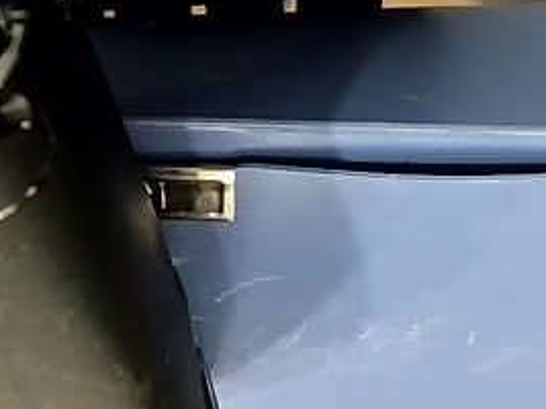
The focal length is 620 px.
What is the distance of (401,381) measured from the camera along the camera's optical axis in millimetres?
130

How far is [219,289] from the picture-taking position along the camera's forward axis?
108 millimetres

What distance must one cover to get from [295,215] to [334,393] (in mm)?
46

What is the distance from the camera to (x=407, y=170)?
0.103m

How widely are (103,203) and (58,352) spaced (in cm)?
1.8

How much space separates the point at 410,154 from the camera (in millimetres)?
102

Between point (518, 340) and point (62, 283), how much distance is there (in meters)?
0.091

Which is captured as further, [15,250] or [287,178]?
[287,178]

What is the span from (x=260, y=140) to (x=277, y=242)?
18mm

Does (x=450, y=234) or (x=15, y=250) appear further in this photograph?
(x=450, y=234)

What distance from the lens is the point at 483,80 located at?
0.364ft

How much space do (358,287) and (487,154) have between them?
3.0 cm

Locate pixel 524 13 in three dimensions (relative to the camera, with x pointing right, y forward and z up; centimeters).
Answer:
(4.8, 12.9, 3.7)

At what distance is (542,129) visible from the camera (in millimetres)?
103

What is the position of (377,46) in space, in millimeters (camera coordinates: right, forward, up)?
(18, 115, 29)

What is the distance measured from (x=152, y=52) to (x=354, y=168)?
1.54 inches

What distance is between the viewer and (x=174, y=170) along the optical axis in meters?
0.093

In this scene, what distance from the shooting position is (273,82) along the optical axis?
104 mm

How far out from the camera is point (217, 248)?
4.05 inches

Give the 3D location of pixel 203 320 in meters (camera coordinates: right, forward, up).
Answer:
(-0.013, 0.111, -0.020)
